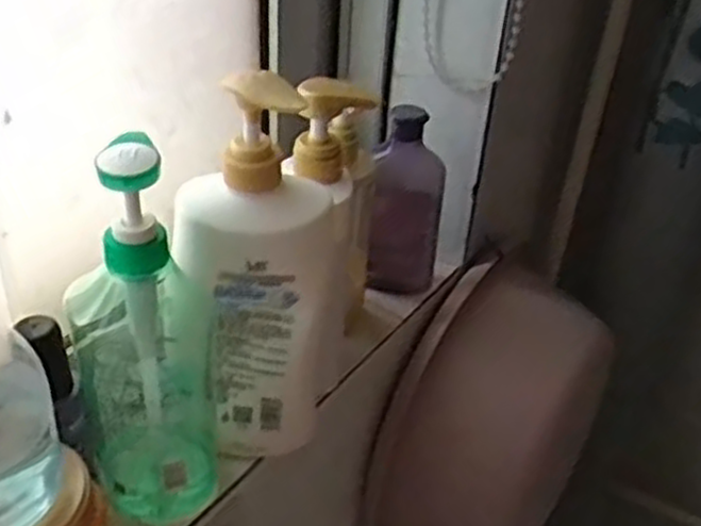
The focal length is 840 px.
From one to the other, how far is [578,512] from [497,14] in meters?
1.013

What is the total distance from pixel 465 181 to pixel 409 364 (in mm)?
177

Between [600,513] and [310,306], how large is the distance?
1.028m

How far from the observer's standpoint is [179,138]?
1.891ft

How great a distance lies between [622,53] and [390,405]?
0.430 m

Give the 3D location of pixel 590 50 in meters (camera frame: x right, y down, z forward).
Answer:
(0.244, -0.215, 0.861)

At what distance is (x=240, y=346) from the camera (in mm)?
569

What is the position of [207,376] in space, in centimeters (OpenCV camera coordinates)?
(-9.5, 7.6, 55.9)

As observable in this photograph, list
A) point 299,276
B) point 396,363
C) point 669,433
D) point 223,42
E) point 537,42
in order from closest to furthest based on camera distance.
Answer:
point 299,276 < point 223,42 < point 396,363 < point 537,42 < point 669,433

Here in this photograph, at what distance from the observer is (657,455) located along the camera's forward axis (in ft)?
4.496

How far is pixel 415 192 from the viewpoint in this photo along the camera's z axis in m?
0.746

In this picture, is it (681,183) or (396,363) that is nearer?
(396,363)

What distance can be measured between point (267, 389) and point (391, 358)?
0.641 feet

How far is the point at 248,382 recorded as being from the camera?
57.8cm

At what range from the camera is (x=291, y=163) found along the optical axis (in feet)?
1.923

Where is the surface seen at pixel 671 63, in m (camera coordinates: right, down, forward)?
(0.326, -0.202, 0.861)

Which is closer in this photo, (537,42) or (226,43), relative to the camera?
(226,43)

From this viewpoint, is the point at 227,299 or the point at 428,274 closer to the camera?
the point at 227,299

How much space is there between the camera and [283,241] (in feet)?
1.652

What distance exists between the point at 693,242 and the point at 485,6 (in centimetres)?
55.1

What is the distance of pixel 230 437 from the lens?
1.935 ft

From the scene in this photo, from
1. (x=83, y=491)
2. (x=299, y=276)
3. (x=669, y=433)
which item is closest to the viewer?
(x=83, y=491)

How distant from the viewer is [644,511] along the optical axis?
1.321 metres
